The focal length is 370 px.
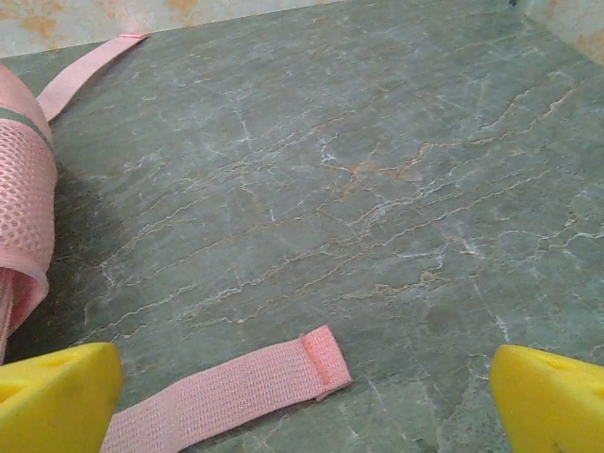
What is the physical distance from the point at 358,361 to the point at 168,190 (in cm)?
15.3

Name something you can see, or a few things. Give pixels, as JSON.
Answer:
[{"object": "mesh shoulder strap", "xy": [24, 208]}]

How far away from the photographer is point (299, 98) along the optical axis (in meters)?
0.28

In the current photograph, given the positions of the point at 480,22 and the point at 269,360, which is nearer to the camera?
the point at 269,360

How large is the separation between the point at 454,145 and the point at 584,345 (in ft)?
0.43

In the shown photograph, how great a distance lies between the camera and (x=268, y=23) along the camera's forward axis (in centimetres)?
37.4

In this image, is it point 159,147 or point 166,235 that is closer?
point 166,235

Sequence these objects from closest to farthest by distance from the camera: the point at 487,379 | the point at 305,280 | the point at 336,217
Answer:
the point at 487,379 → the point at 305,280 → the point at 336,217

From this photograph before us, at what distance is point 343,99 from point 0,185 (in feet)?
0.70

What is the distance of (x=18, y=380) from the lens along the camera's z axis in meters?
0.07

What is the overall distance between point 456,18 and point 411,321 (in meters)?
0.32

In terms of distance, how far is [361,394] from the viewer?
0.15 metres

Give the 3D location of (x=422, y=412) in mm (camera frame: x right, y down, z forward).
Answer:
(45, 73, 141)

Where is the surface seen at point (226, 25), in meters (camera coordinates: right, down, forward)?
(-0.083, -0.205, 0.379)

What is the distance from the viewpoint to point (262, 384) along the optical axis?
0.486 ft

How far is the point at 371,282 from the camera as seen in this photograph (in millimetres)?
178

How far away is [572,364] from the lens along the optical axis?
79 mm

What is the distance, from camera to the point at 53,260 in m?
0.20
